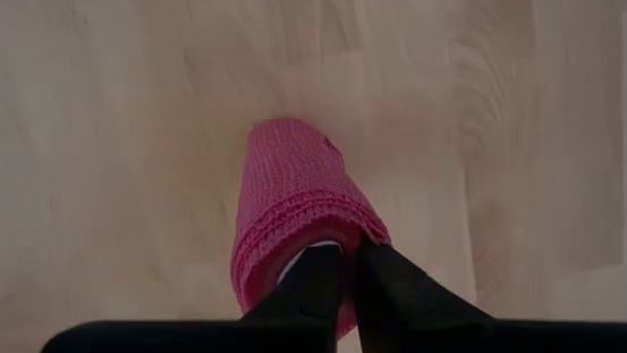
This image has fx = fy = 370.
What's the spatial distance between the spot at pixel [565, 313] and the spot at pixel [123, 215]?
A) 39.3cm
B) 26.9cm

B

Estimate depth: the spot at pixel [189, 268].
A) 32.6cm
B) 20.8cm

B

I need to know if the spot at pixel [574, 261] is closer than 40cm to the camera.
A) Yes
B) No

A

